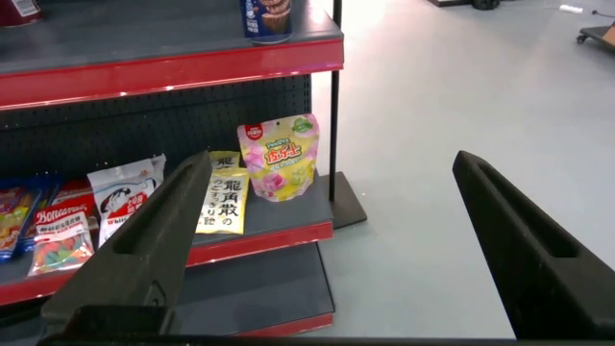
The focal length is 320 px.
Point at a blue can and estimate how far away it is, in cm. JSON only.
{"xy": [272, 15], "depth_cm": 38.0}
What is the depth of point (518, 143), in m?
1.789
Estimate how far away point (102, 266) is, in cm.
7.4
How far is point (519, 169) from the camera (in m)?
1.648
